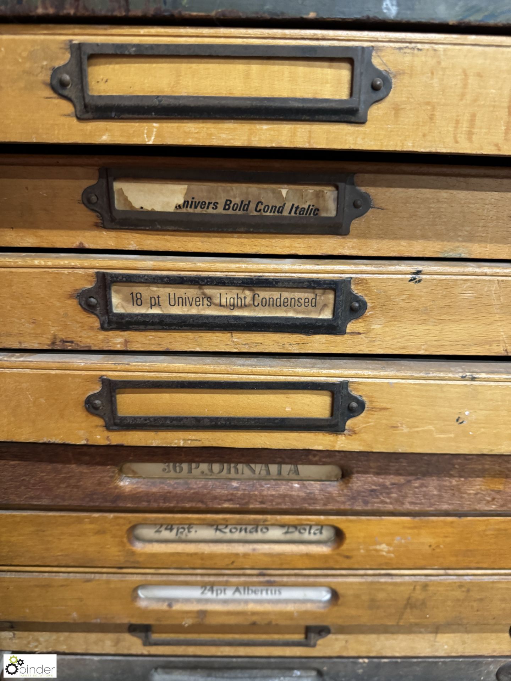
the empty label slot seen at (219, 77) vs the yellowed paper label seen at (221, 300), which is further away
The yellowed paper label
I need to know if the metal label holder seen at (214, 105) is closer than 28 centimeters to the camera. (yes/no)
Yes
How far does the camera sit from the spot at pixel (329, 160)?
Approx. 20.5 centimeters
